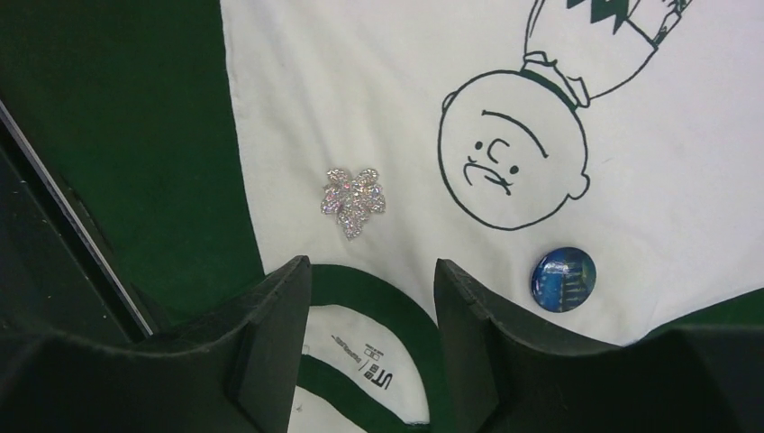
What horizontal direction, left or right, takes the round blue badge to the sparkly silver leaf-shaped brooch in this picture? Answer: Left.
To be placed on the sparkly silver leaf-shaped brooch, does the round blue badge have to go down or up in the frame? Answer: Up.
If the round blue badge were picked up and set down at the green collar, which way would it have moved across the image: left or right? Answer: Left.
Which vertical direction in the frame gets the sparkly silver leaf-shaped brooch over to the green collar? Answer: Down.
